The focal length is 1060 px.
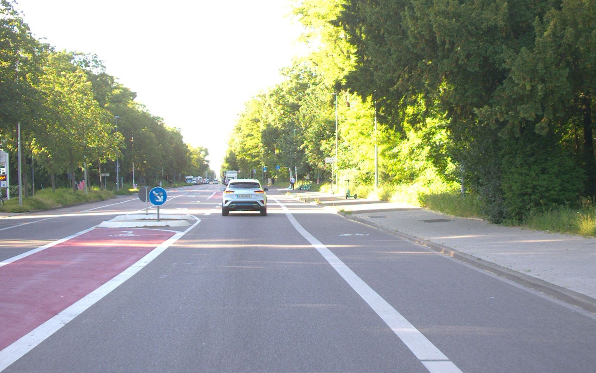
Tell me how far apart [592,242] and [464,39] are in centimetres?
581

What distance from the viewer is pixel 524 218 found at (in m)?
27.6

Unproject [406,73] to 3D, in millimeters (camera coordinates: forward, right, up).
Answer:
(26359, 2747, 2682)

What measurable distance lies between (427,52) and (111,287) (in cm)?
1388

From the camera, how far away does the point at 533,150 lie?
89.4 feet

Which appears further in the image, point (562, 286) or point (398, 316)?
point (562, 286)

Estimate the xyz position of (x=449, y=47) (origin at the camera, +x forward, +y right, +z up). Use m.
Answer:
(24.65, 3.56, 3.11)

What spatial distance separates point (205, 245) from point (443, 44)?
7386mm

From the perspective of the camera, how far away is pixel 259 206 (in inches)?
1658

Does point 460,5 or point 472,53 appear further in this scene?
point 460,5

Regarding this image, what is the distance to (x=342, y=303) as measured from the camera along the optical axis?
12710 millimetres

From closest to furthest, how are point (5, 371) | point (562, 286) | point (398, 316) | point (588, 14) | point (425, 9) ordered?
1. point (5, 371)
2. point (398, 316)
3. point (562, 286)
4. point (588, 14)
5. point (425, 9)

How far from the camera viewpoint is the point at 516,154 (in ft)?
90.3

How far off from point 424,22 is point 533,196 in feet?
18.9

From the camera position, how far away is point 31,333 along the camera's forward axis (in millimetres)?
10230

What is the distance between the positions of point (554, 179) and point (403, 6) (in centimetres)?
572

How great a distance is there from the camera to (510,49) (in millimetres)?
24425

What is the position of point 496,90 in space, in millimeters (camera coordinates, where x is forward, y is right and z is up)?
(28022, 5284, 2405)

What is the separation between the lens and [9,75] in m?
41.2

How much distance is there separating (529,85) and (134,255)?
9.57 m

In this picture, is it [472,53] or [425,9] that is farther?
[425,9]

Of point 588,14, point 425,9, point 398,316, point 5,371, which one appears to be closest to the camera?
point 5,371

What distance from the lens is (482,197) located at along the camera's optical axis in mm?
35351
